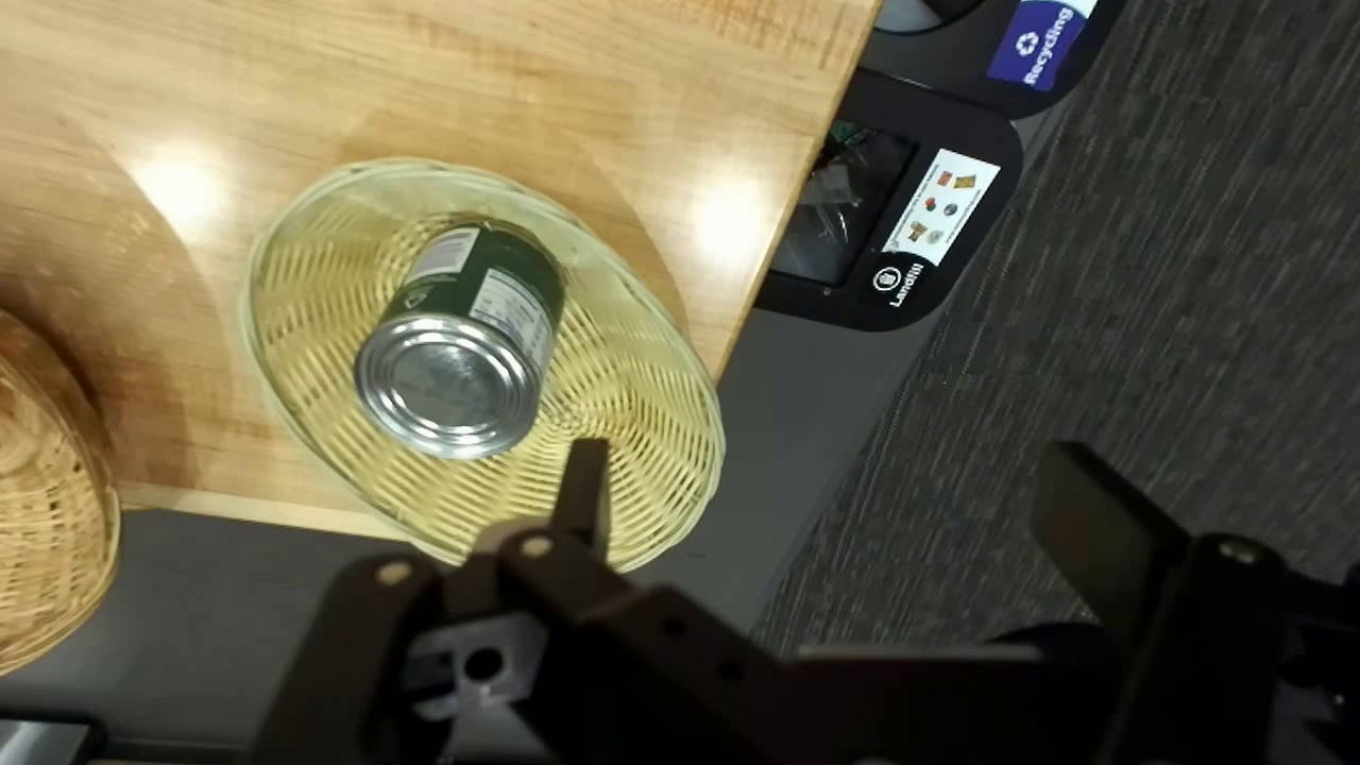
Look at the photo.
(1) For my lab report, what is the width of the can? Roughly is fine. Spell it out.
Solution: six centimetres
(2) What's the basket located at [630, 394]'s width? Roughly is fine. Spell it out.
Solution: twenty-three centimetres
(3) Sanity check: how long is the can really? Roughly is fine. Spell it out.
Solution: ten centimetres
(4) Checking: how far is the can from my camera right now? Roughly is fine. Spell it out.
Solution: twenty-seven centimetres
